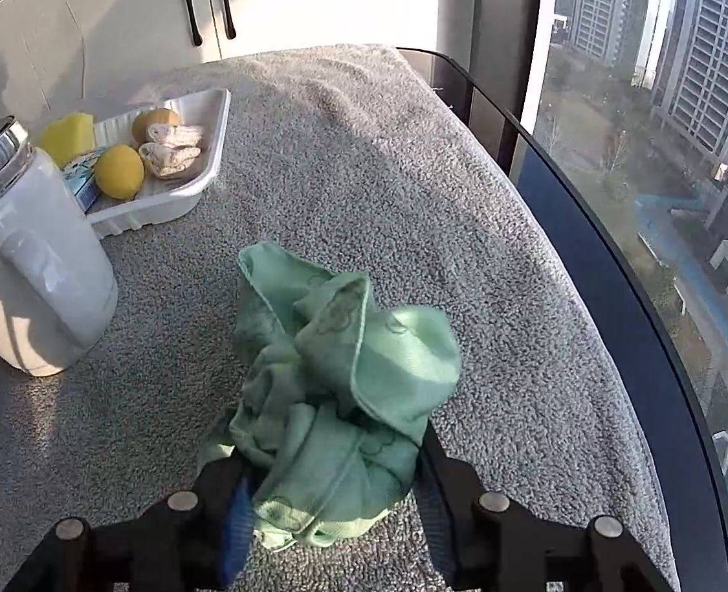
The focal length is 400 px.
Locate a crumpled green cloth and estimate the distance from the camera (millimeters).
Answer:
[336, 383], 89 millimeters

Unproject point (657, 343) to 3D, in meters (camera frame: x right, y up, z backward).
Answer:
(0.168, -0.023, -0.180)

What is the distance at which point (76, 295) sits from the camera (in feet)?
0.462

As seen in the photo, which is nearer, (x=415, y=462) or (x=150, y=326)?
(x=415, y=462)

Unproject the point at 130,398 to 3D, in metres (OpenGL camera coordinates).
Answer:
(-0.107, -0.046, -0.155)

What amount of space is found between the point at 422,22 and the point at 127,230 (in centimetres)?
63.2

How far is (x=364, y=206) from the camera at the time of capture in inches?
9.47

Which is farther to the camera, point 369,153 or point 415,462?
point 369,153

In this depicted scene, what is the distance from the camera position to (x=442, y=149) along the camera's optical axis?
0.286 m

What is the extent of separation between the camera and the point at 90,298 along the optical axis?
0.159 metres

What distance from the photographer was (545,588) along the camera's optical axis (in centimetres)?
4.9

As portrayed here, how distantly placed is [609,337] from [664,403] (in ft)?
0.159

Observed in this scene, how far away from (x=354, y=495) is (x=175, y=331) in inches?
5.35

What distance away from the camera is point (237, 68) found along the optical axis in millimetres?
469

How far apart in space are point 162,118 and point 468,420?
32.3 centimetres

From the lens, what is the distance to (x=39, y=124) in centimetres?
45.9

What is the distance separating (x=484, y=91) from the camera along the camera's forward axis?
0.404 meters

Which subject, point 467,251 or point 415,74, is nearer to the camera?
point 467,251
